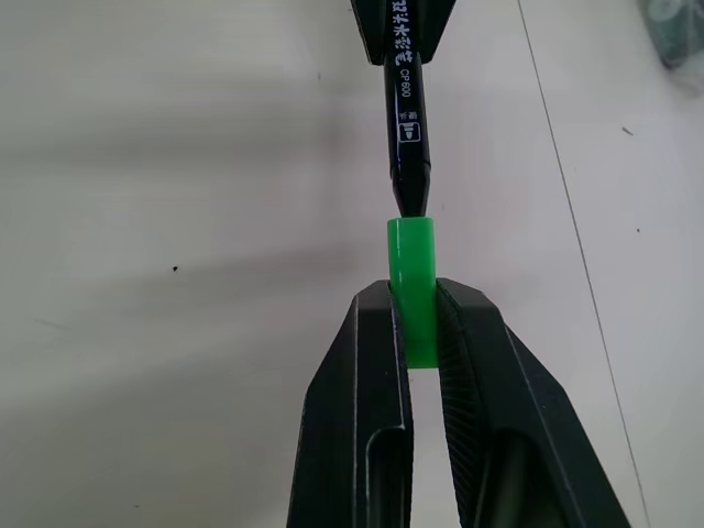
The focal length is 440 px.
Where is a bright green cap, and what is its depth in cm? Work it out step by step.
Location: (410, 259)
Edge pixels: (410, 218), (416, 367)
Size in pixels = sqrt((416 - 410)**2 + (367 - 218)**2) = 149 px
Real size ~ 3.4 cm
Depth = focal length * real size / size in pixels = 440 * 3.4 / 149 = 10.0 cm
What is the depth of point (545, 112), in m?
0.284
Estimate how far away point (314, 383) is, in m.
0.068
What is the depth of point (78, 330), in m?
0.133
